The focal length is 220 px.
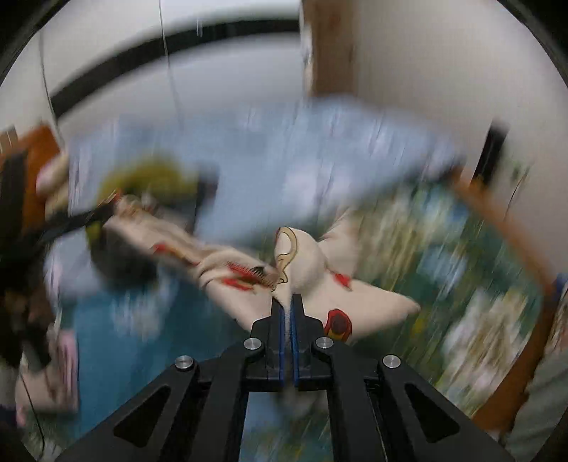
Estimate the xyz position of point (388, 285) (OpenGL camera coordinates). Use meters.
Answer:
(0.224, -0.089, -0.418)

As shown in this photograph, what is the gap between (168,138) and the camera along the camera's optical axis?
1092mm

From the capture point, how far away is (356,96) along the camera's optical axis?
2272 mm

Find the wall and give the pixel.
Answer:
[426,64]

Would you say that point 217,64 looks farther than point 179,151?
Yes

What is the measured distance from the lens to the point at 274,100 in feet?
4.905

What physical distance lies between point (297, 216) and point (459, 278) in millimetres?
437

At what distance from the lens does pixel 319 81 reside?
2253 millimetres

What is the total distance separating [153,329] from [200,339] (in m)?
0.126

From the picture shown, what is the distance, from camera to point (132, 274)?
0.430 meters

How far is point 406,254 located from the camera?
1.517ft

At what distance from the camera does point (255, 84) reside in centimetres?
135.3

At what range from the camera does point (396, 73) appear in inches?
60.41

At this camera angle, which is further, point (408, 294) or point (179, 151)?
point (179, 151)

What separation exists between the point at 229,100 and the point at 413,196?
1.479 metres

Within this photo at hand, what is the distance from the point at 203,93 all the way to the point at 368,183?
1440 mm

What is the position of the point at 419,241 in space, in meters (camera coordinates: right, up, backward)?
(0.354, 0.004, -0.485)

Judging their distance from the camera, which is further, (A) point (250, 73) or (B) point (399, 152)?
(A) point (250, 73)
